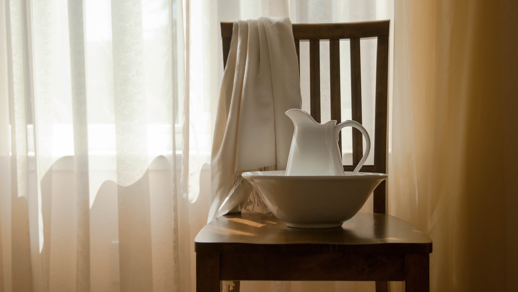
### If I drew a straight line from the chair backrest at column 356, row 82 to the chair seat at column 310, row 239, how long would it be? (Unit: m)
0.489m

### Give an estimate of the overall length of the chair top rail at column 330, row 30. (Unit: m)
0.425m

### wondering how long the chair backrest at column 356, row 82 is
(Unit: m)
0.506m

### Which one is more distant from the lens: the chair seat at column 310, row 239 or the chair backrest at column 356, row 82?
the chair backrest

